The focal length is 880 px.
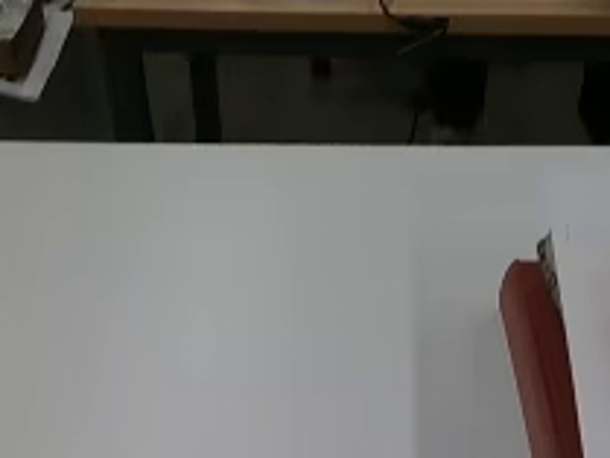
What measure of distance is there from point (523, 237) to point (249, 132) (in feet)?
5.315

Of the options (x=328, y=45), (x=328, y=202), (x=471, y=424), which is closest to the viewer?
(x=471, y=424)

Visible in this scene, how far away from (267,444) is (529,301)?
0.595 feet

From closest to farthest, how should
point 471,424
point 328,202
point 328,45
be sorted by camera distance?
point 471,424 < point 328,202 < point 328,45

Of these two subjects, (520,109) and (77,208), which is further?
(520,109)

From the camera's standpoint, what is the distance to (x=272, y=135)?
221.6 centimetres

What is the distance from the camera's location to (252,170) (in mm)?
724

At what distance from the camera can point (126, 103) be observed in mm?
1353

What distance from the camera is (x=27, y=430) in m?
0.528

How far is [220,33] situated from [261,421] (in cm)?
82.0

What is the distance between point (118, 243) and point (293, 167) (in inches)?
6.27

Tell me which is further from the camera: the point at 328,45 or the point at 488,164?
the point at 328,45

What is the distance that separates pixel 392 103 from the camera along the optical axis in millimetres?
2312

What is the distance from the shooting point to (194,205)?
69.1 centimetres

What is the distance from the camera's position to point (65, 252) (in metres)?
0.652

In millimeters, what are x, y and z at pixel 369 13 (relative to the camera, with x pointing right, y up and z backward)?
(86, 291, -1195)

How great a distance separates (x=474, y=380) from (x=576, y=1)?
0.795m

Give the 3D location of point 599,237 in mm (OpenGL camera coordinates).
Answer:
(163, -5, -504)

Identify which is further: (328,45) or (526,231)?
(328,45)

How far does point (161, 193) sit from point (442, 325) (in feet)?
0.823

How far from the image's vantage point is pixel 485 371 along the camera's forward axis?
56.0 cm

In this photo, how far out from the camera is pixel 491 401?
0.542 meters

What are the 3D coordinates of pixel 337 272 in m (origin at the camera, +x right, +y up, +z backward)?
(0.023, -0.031, -0.630)
